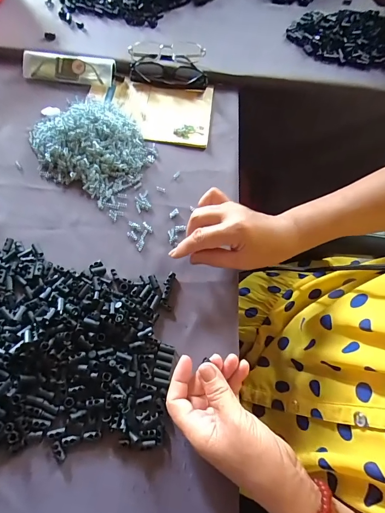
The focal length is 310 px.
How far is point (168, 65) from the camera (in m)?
0.515
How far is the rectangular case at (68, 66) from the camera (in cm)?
52.8
